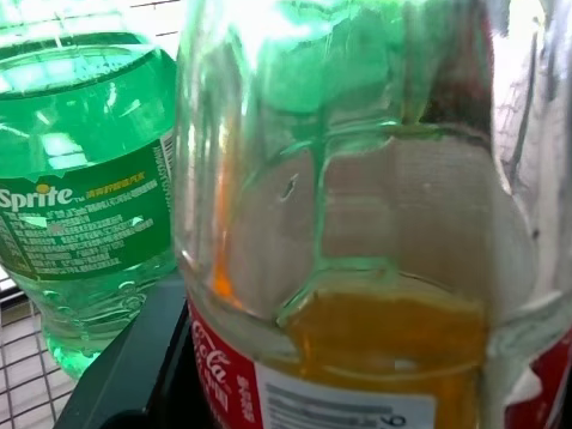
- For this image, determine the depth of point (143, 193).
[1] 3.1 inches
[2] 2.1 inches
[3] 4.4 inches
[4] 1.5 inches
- [3]
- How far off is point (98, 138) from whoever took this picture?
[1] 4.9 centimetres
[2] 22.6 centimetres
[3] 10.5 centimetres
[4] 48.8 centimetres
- [3]
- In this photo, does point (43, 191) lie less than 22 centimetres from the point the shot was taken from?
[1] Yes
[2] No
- [1]
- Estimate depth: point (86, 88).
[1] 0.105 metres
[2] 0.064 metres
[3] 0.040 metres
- [1]
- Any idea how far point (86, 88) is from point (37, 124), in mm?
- 13 millimetres
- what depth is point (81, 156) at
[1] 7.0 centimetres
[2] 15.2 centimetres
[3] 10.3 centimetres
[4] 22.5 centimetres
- [3]
